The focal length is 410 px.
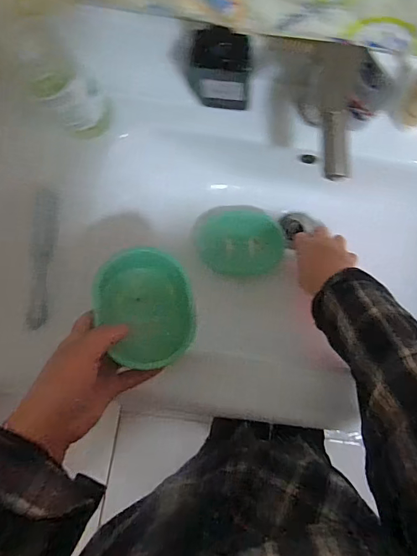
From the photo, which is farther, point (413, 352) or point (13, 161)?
point (13, 161)

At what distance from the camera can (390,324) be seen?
383 millimetres

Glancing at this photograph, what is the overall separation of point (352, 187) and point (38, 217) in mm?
443

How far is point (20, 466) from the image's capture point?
1.221 feet

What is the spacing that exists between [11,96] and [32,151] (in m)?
0.06

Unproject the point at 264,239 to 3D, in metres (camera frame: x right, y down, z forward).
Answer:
(0.093, -0.066, 0.653)

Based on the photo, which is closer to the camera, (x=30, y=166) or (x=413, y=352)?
(x=413, y=352)

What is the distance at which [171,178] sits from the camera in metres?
0.64

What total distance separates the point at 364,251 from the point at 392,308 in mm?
248

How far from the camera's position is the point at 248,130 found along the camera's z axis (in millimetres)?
607

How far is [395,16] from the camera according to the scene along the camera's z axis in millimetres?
219

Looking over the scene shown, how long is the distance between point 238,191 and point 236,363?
267 millimetres

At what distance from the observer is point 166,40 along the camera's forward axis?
52.6 cm

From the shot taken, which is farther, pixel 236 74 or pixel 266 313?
pixel 266 313

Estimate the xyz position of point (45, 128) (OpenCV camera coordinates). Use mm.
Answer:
(-193, -188, 523)

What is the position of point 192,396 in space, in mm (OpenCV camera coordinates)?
(-15, 165, 643)

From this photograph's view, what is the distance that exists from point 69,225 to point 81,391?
243 mm

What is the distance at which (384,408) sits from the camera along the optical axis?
1.154ft

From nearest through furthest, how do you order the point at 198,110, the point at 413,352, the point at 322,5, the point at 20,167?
the point at 322,5 → the point at 413,352 → the point at 20,167 → the point at 198,110

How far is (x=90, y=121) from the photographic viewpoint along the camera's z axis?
51.6 cm

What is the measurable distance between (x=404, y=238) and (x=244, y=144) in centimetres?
28.8

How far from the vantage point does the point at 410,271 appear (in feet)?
1.93

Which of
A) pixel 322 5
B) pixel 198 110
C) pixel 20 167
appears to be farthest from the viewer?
pixel 198 110
